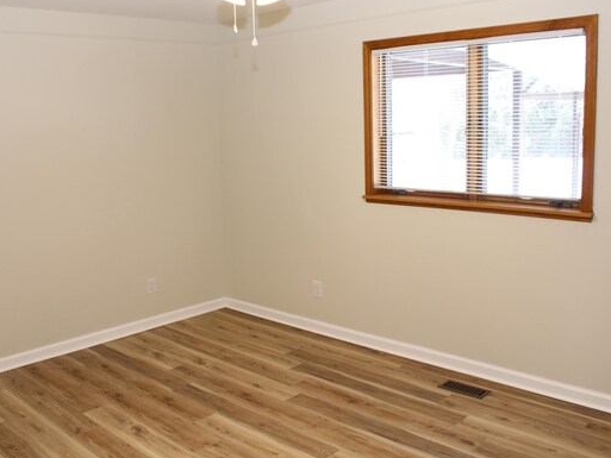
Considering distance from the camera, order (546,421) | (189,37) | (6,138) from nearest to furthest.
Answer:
(546,421), (6,138), (189,37)

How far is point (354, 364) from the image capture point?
13.6ft

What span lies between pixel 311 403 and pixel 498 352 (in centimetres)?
114

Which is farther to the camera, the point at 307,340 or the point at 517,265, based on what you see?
the point at 307,340

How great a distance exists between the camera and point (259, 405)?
11.8 ft

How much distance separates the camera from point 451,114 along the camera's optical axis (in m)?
3.93

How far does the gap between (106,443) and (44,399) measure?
0.71 m

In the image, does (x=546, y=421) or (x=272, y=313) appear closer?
(x=546, y=421)

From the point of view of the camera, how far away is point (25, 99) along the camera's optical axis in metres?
4.07

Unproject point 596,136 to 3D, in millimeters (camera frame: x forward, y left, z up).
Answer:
(3311, -1449, 464)

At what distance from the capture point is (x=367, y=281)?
4439 mm

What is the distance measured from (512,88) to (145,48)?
2580mm

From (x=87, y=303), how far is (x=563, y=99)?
10.9 ft

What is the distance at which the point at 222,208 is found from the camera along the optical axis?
5334 mm

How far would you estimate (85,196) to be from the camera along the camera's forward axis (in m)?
4.43

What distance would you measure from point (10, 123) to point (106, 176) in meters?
0.76

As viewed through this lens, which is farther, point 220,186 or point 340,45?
point 220,186

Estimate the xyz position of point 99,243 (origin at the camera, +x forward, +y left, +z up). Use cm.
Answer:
(455, 146, -10)

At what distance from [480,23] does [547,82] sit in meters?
0.50

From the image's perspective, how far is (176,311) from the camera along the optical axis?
509 cm

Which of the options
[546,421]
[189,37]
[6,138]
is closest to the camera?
[546,421]

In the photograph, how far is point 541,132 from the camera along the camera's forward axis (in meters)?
3.56

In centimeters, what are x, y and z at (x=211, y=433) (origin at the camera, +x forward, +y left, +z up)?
(328, 48, -104)
